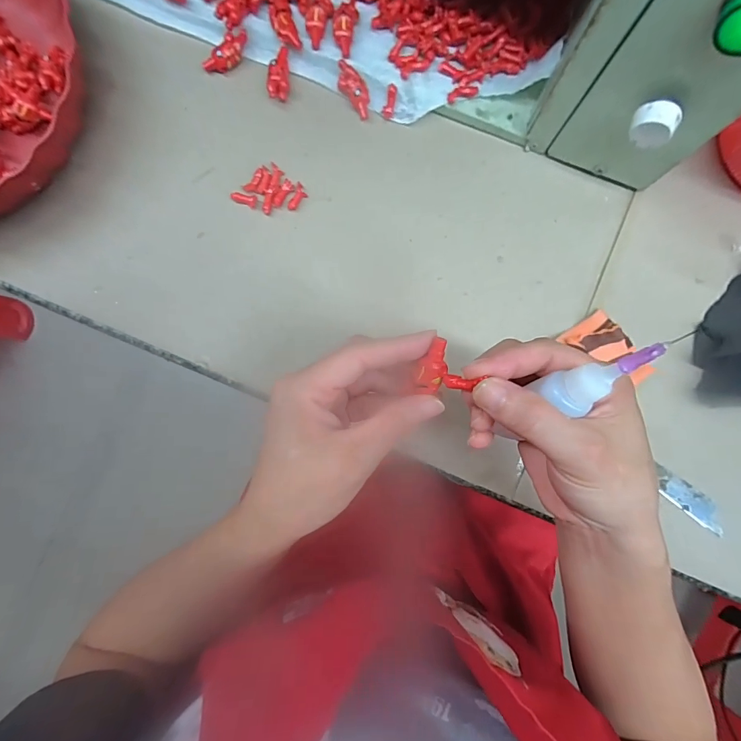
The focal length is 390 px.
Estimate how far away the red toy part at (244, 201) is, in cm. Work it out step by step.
Edge pixels: (229, 195), (257, 204)
Actual span ≈ 2.3 cm
Span in pixels = √((257 − 229)² + (204 − 195)²) = 29 px
Depth = focal length × actual span ÷ span in pixels = 390 × 2.3 ÷ 29 = 30.9 cm
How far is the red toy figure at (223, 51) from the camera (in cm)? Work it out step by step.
Edge pixels: (244, 29), (209, 73)
Actual span ≈ 4.6 cm
Span in pixels = √((244 − 209)² + (73 − 29)²) = 56 px
Depth = focal length × actual span ÷ span in pixels = 390 × 4.6 ÷ 56 = 32.0 cm
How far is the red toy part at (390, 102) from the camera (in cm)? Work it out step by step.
Edge pixels: (394, 84), (386, 120)
Actual span ≈ 2.9 cm
Span in pixels = √((394 − 386)² + (120 − 84)²) = 37 px
Depth = focal length × actual span ÷ span in pixels = 390 × 2.9 ÷ 37 = 30.6 cm
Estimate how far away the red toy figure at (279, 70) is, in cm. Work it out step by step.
Edge pixels: (282, 45), (283, 102)
Actual span ≈ 4.7 cm
Span in pixels = √((283 − 282)² + (102 − 45)²) = 57 px
Depth = focal length × actual span ÷ span in pixels = 390 × 4.7 ÷ 57 = 32.2 cm
